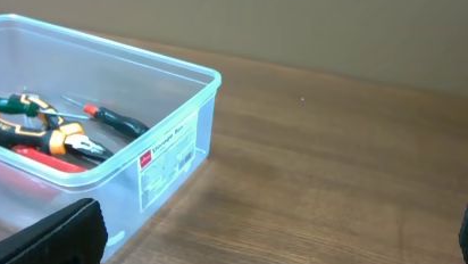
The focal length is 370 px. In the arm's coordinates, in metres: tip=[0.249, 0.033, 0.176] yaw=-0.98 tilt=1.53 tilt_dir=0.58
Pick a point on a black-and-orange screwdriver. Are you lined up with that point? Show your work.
Black-and-orange screwdriver: at (122, 123)
Spot straight below the gripper: below the picture
Error right in the picture ≈ -0.163 m
Error up in the picture ≈ 0.276 m
Picture right, in the arm's axes = (cos(yaw), sin(yaw)) = (cos(-0.98), sin(-0.98)) = (0.557, -0.830)
Picture up, in the arm's axes = (-sin(yaw), cos(yaw)) = (0.830, 0.557)
Move = error right × picture right + error up × picture up = -0.163 × (0.557, -0.830) + 0.276 × (0.830, 0.557) = (0.138, 0.289) m
Goal = tip + move = (0.249, 0.033) + (0.138, 0.289) = (0.387, 0.322) m
Distance to move = √(0.138² + 0.289²) = 0.320 m
Lined up (within 0.02 m)? 0.320 ≥ 0.02, so no
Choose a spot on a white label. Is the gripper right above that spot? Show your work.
White label: at (165, 161)
Spot straight below the gripper: below the picture
Error right in the picture ≈ -0.086 m
Error up in the picture ≈ 0.177 m
Picture right, in the arm's axes = (cos(yaw), sin(yaw)) = (cos(-0.98), sin(-0.98)) = (0.557, -0.830)
Picture up, in the arm's axes = (-sin(yaw), cos(yaw)) = (0.830, 0.557)
Move = error right × picture right + error up × picture up = -0.086 × (0.557, -0.830) + 0.177 × (0.830, 0.557) = (0.099, 0.170) m
Goal = tip + move = (0.249, 0.033) + (0.099, 0.170) = (0.348, 0.203) m
Distance to move = √(0.099² + 0.170²) = 0.197 m
Lined up (within 0.02 m)? 0.197 ≥ 0.02, so no
